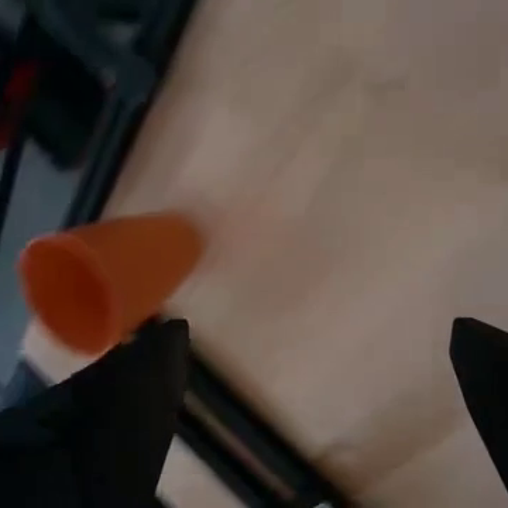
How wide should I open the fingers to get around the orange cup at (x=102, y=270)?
~0.067 m
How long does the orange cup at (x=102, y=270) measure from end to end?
~0.108 m
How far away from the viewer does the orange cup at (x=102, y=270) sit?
~0.238 m
